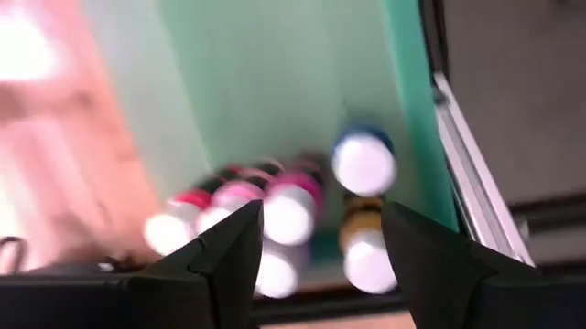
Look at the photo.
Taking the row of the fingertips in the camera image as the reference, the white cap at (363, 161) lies above it.
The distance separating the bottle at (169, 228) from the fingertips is 10.4 centimeters.
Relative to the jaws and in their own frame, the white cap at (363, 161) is 2.2 centimeters to the right, 1.0 centimeters up and 3.5 centimeters forward.
